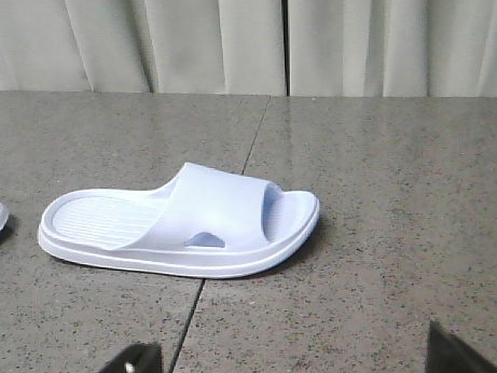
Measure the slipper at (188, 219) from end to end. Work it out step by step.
True span ≈ 22.9 cm
Endpoints: (49, 205), (310, 232)
Span in pixels = √((310 − 49)² + (232 − 205)²) = 262 px
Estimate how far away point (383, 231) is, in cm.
47.2
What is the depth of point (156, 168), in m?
0.582
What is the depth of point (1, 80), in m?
0.790
